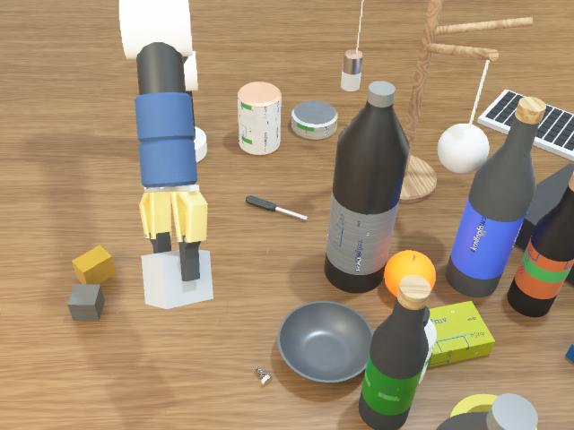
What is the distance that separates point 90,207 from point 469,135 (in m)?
0.591

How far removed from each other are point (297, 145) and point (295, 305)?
36.4 cm

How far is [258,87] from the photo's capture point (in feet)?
3.515

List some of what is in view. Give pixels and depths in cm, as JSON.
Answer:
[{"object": "battery", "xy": [352, 70], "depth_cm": 83.3}, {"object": "can", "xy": [314, 120], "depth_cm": 113.5}]

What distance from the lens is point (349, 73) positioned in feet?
2.744

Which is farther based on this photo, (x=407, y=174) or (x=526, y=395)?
(x=407, y=174)

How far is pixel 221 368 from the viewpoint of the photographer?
0.796 metres

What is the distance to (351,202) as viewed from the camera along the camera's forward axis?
2.555 feet

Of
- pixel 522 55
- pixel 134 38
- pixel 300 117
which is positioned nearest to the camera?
pixel 134 38

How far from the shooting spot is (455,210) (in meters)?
1.022

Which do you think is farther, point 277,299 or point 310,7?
point 310,7

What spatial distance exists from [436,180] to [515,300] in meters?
0.266

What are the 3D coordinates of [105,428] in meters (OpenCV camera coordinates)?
(-0.212, 0.250, 0.734)

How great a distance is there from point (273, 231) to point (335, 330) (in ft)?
0.683

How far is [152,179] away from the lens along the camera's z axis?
631 millimetres

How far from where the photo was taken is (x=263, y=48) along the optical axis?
54.61 inches

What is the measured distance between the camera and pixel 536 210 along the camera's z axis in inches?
37.22

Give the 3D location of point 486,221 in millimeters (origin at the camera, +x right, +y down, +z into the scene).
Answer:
(253, 9, 796)
